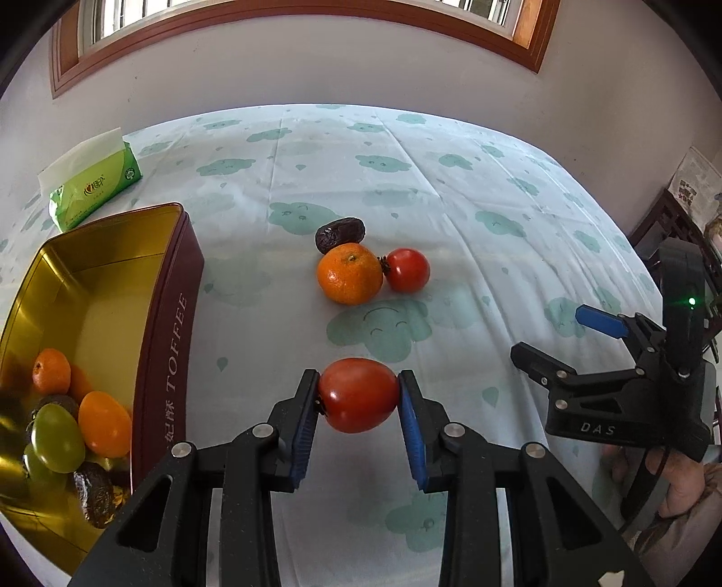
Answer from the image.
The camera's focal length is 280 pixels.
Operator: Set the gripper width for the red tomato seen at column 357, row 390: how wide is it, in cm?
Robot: 3.1 cm
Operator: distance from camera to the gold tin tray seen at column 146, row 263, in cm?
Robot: 17.7 cm
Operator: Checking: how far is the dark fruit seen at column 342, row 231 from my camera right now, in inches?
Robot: 7.2 in
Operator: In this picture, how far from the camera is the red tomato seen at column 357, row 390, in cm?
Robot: 10.1 cm
